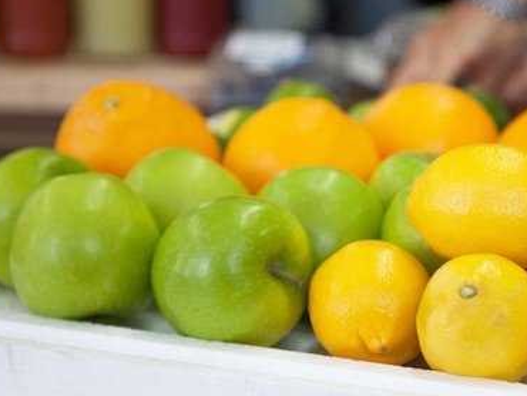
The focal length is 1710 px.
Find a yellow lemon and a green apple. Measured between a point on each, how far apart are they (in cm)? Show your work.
Yellow lemon: at (490, 204), depth ≈ 81.9 cm
Green apple: at (234, 271), depth ≈ 81.2 cm
Difference in the image plane ≈ 12.6 cm
Depth difference = 81.9 − 81.2 = 0.7 cm
Straight-line distance = √(difference in the image plane² + depth difference²) = √(12.6² + 0.7²) = 12.6 cm
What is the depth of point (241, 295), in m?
0.812
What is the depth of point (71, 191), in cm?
84.7
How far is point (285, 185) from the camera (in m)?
0.886
